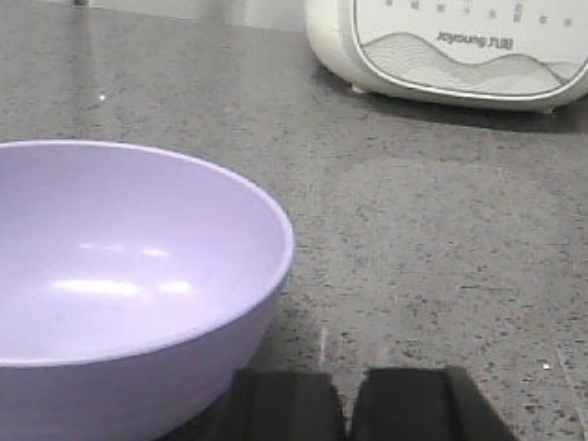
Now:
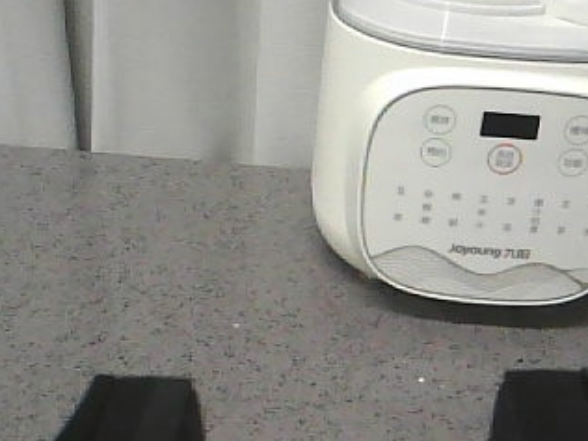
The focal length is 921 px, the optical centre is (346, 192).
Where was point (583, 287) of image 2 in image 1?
[561, 82]
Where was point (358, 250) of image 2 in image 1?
[349, 42]
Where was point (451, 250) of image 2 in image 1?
[438, 38]
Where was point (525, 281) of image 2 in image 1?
[507, 74]
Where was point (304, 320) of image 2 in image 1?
[294, 111]
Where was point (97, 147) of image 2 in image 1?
[93, 4]
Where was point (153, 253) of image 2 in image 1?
[148, 66]
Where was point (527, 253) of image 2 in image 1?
[510, 43]
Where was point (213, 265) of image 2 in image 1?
[206, 76]
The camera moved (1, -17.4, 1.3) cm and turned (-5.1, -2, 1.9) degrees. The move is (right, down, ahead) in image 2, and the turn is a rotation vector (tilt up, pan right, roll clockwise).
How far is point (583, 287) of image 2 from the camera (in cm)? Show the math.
Match in image 1: (561, 82)
Lens distortion: small
Corrected for the turn = (561, 82) rotated by (5.1, 2, -1.9) degrees = (594, -11)
Shift in y = -11 − 287 = -298 px
Pixels from centre = -11 − 192 = -203 px
Depth = (focal length × move down − pixels from centre × move ahead) ÷ shift = (921 × (-17.4) − (-203) × 1.3) ÷ (-298) = (-16025.4 − (-263.9)) ÷ (-298) = -15761.5 ÷ (-298) = 52.9 cm
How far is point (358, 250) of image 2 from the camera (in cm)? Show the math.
Match in image 1: (349, 42)
Lens distortion: small
Corrected for the turn = (349, 42) rotated by (5.1, 2, -1.9) degrees = (375, -44)
Shift in y = -44 − 250 = -294 px
Pixels from centre = -44 − 192 = -236 px
Depth = (focal length × move down − pixels from centre × move ahead) ÷ shift = (921 × (-17.4) − (-236) × 1.3) ÷ (-294) = (-16025.4 − (-306.8)) ÷ (-294) = -15718.6 ÷ (-294) = 53.5 cm
